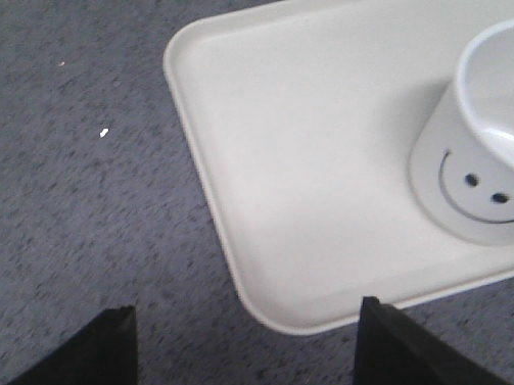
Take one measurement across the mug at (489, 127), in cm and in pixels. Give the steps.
Physical size: about 11.2 cm
Edges: (489, 28), (489, 244)
Size in pixels = 244 - 28 = 216 px
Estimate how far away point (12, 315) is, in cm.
27.1
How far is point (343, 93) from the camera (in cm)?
32.3
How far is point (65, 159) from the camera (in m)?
0.305
